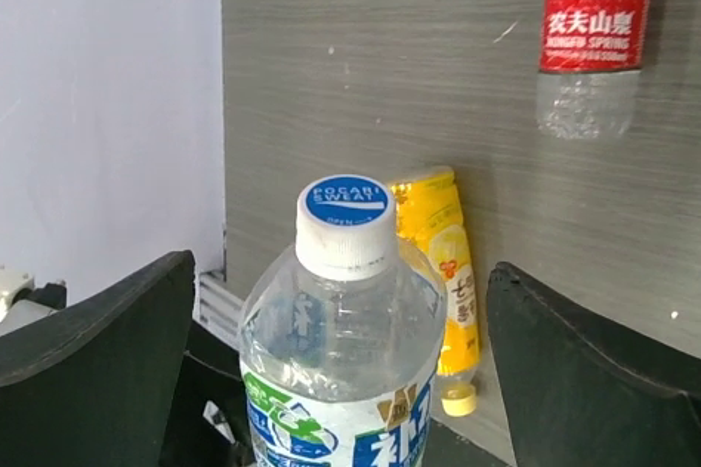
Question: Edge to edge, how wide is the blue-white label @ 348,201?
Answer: The blue-white label @ 348,201: about 2.5 cm.

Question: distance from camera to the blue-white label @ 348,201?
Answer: Estimated at 17.8 cm.

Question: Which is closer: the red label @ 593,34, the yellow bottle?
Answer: Should be the red label.

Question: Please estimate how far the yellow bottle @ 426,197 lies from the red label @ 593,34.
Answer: Around 17.7 cm, point to point.

